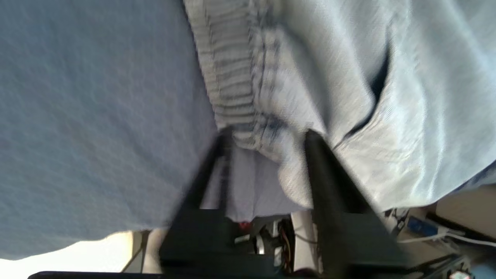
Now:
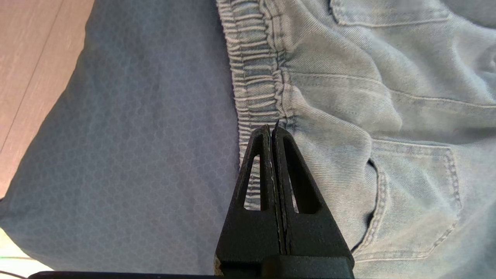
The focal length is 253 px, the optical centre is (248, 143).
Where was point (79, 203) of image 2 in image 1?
out of view
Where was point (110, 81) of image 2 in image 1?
out of view
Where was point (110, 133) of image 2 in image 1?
out of view
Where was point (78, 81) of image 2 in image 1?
out of view
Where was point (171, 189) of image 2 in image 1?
[52, 137]
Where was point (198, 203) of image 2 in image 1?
[104, 147]
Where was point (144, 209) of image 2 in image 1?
[20, 172]
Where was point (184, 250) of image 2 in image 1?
[107, 206]
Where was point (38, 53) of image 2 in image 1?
out of view
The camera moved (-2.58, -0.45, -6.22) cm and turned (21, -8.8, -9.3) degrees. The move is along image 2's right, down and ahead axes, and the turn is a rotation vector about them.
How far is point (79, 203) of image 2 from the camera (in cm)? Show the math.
Match in image 1: out of view, so can't triangulate
Depth ≈ 20.8 cm
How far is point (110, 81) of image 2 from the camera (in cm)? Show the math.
Match in image 1: out of view, so can't triangulate
Depth ≈ 21.0 cm
